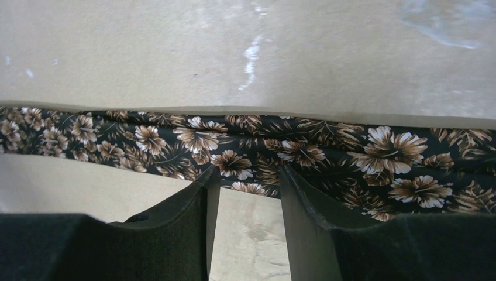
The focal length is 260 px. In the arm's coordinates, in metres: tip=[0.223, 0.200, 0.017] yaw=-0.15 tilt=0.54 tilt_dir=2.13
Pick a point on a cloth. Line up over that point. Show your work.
Cloth: pixel (393, 170)
Going straight down, the gripper lands at: (254, 164)
Offset right in the image ~ 0.074 m
Offset up in the image ~ 0.014 m (measured in the arm's xy plane; from this camera angle, the point appears below the landing spot)
Image right, in the arm's axes = (cos(yaw), sin(yaw)) = (cos(-0.15), sin(-0.15)) = (0.989, -0.149)
Image up, in the arm's axes = (-sin(yaw), cos(yaw)) = (0.149, 0.989)
Move = offset right * image right + offset up * image up = 0.074 * (0.989, -0.149) + 0.014 * (0.149, 0.989) = (0.075, 0.003) m
Goal = tip + move = (0.223, 0.200) + (0.075, 0.003) = (0.298, 0.203) m
Distance to move = sqrt(0.075**2 + 0.003**2) = 0.075 m
Lined up before the move (within 0.02 m)? 0.075 >= 0.02, so no
